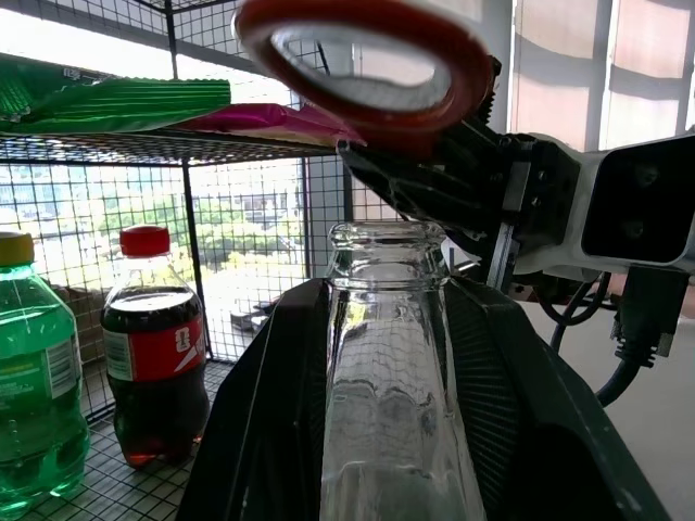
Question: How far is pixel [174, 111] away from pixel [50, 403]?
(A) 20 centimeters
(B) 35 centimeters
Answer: A

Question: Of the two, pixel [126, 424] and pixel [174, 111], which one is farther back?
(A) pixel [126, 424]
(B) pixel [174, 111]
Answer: A

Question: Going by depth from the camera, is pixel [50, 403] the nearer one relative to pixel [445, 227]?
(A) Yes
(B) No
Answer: B

